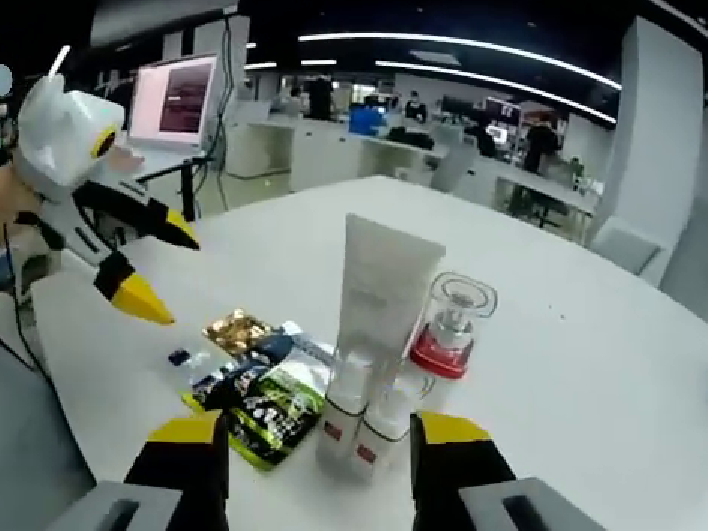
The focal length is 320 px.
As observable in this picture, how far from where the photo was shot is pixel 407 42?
441.4 cm

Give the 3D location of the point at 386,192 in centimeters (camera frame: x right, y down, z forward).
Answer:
(10.7, -23.6, 101.2)

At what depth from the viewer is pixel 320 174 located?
2872 mm

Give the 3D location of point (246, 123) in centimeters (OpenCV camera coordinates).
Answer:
(-119.6, -165.1, 325.7)

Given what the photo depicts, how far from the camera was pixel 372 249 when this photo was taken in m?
0.184

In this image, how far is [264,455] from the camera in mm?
219

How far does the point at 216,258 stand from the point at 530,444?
51.7cm

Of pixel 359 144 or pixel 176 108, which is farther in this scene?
pixel 359 144

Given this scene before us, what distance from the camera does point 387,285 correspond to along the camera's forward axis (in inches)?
7.32

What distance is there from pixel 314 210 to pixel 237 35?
4.699m

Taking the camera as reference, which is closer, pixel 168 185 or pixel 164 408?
pixel 164 408

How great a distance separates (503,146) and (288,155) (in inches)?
126.46

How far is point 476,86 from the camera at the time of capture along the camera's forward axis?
4.401m

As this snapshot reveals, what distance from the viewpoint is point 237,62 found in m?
3.806

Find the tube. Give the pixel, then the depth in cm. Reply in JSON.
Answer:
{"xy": [378, 320], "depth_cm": 19.5}

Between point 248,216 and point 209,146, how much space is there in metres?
0.191

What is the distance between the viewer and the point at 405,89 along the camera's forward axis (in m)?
4.982

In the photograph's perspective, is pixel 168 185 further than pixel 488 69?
No
